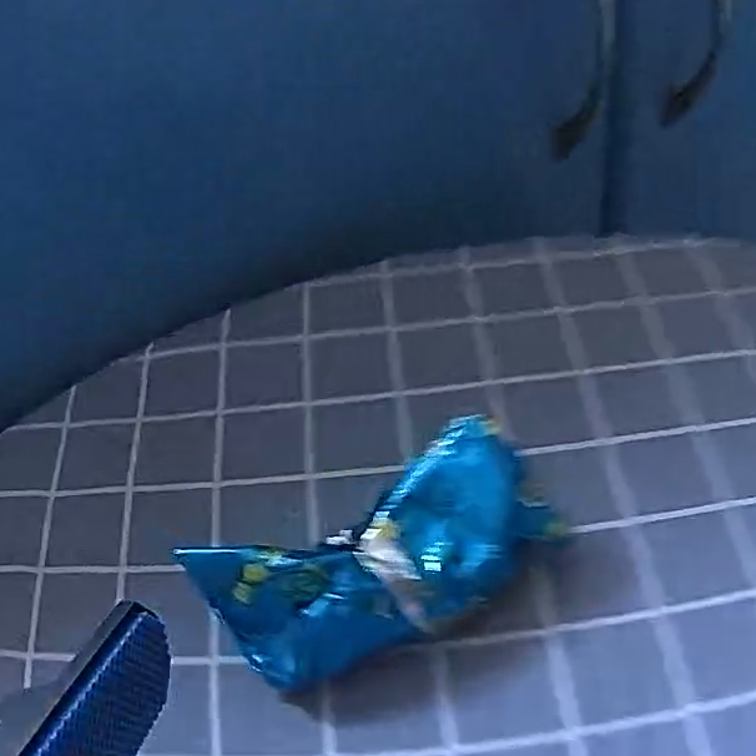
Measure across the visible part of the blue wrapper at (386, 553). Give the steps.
Real size ≈ 7.3 cm
Edges: (227, 628), (526, 488)
Size in the image = √((526 − 227)² + (628 − 488)²) = 330 px
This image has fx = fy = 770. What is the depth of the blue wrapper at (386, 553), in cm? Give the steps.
Distance from the camera = focal length × real size / size in the image = 770 × 7.3 / 330 = 17.0 cm
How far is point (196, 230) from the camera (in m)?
0.227
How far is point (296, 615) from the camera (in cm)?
15.4
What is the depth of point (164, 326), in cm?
24.2
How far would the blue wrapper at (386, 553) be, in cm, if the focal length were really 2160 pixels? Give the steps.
Distance from the camera = focal length × real size / size in the image = 2160 × 7.3 / 330 = 47.8 cm
